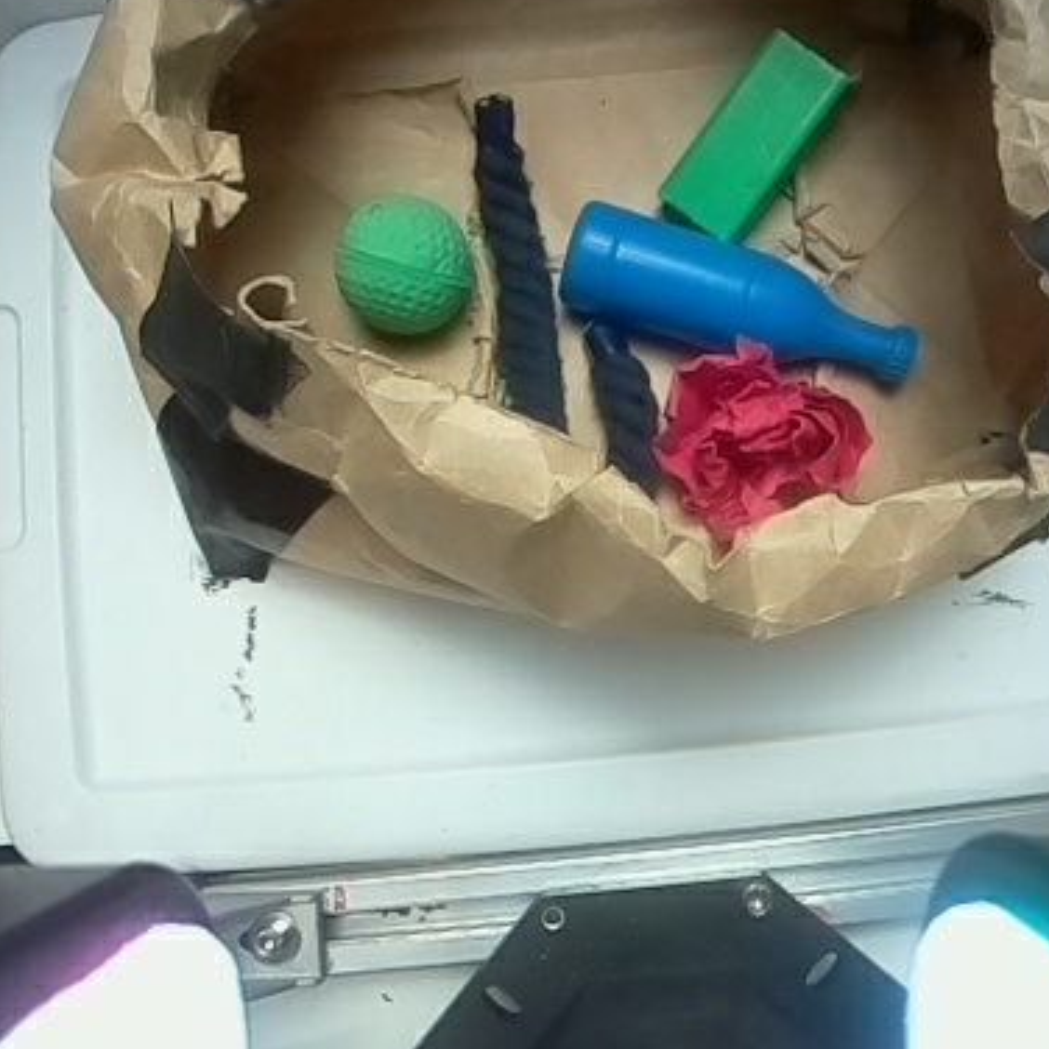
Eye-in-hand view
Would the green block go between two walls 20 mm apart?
Nope

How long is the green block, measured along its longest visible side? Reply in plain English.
The overall length of the green block works out to 65 mm.

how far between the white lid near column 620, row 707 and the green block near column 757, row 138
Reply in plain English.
The estimated distance from the green block to the white lid is 182 mm.

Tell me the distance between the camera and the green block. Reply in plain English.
The range from the camera to the green block is 281 mm.

